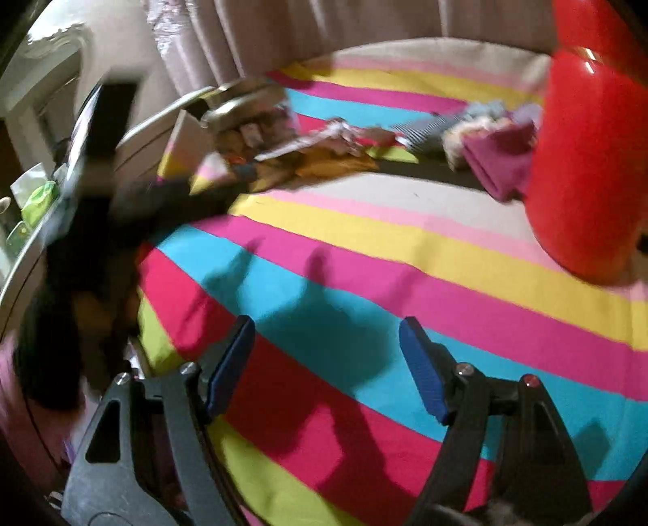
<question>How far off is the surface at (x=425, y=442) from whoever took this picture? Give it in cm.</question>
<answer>About 10.5 cm.</answer>
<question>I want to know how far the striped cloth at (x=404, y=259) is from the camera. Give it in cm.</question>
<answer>About 20.2 cm.</answer>
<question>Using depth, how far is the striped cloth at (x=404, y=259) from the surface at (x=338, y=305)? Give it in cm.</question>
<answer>About 6.7 cm.</answer>
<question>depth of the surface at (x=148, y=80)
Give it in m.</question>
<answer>About 0.582 m.</answer>
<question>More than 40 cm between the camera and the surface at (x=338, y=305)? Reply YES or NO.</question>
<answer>NO.</answer>
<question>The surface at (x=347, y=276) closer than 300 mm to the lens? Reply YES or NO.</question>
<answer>YES.</answer>
